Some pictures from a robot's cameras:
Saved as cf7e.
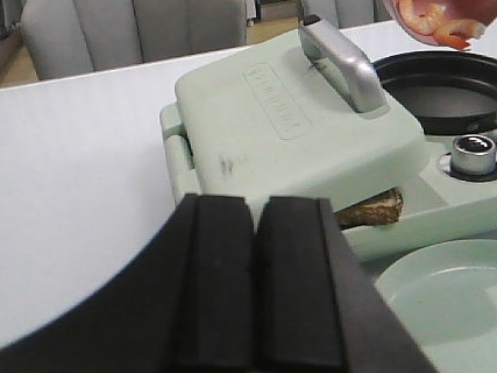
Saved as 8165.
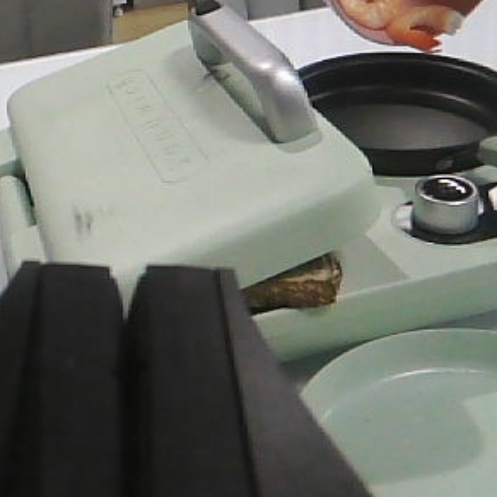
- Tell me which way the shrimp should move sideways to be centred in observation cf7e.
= left
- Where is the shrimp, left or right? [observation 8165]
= right
